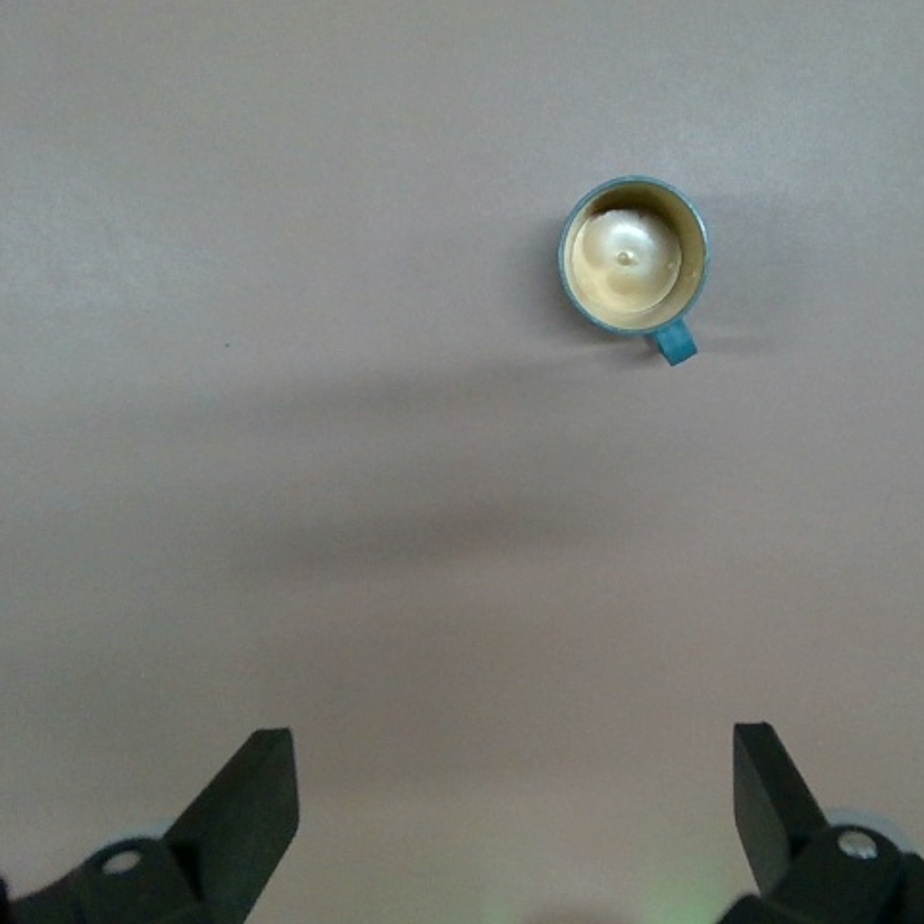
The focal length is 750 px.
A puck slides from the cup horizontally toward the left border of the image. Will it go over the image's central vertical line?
Yes.
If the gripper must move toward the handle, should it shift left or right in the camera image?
Right.
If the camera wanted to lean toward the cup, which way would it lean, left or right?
Right.
